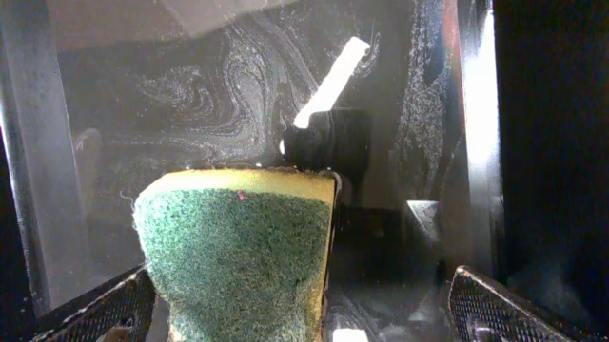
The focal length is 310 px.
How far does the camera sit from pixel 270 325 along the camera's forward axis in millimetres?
87

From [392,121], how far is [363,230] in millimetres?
39

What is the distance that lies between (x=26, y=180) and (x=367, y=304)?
5.27 inches

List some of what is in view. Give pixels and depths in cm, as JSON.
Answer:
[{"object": "upright green-and-yellow sponge", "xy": [238, 247], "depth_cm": 8.2}]

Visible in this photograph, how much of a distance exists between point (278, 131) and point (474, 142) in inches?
2.58

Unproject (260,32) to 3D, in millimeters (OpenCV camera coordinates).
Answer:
(-14, -47, 104)

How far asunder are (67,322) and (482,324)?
0.317 feet

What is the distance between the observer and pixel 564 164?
0.308 ft

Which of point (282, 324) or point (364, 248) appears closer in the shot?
point (282, 324)

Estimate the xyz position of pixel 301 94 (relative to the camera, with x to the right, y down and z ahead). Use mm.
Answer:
(0, -26, 105)

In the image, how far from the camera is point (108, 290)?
0.243 ft

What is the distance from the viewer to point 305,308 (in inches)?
3.39

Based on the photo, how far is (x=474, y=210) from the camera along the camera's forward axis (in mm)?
104

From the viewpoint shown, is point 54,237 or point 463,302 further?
point 54,237

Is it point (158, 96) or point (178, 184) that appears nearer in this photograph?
point (178, 184)

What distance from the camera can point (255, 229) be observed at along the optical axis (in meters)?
0.081

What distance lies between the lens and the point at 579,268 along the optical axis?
0.316ft

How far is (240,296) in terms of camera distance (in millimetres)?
85
